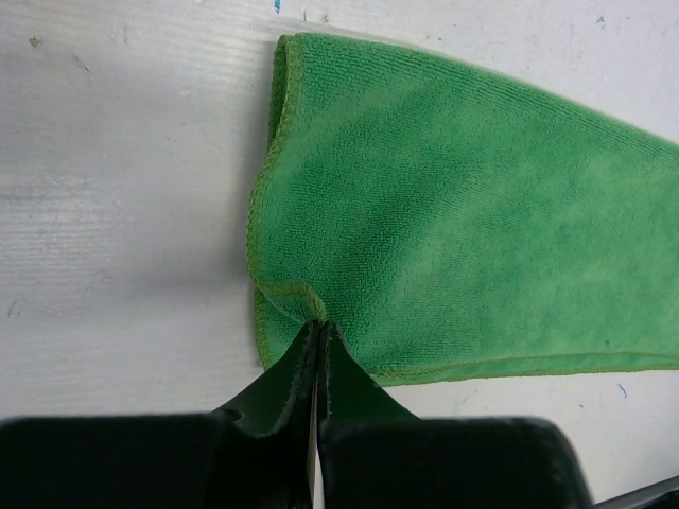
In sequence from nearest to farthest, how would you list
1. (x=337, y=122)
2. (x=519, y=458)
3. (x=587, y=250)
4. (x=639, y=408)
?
(x=519, y=458) → (x=337, y=122) → (x=587, y=250) → (x=639, y=408)

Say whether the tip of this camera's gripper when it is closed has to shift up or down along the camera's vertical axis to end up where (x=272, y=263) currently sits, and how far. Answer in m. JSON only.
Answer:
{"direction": "up", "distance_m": 0.022}

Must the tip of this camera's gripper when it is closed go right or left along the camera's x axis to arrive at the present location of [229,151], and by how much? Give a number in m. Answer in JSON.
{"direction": "left", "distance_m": 0.036}

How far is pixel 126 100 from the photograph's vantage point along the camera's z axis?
139 millimetres

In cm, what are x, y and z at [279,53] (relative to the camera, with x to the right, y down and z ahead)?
(-2.4, -7.4, 14.8)

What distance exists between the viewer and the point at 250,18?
0.14 meters

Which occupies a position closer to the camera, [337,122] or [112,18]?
[112,18]

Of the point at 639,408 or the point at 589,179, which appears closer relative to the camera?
the point at 589,179

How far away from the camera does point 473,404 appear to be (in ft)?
0.87

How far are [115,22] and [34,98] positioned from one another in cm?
3.5

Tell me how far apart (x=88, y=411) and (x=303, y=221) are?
12.2 cm

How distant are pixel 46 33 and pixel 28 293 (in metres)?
0.09

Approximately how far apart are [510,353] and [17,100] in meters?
0.25

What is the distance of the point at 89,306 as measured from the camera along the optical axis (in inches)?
6.23

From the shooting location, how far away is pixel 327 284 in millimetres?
177

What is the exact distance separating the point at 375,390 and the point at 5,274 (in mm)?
141

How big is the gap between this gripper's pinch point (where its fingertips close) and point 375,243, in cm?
4.9

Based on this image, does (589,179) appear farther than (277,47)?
Yes

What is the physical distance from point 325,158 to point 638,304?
0.811 ft

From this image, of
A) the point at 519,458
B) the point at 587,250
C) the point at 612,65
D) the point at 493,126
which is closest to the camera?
the point at 519,458

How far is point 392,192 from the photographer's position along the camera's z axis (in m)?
0.18

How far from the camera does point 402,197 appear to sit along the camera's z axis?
0.18 metres

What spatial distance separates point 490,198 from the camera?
0.659ft

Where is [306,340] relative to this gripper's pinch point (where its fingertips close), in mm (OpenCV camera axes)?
(-4, 0, -28)

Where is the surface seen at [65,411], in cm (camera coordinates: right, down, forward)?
(-11.6, 6.4, 16.9)

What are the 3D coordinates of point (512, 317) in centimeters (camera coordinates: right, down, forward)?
(9.4, 3.4, 23.2)

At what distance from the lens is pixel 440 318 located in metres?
0.21
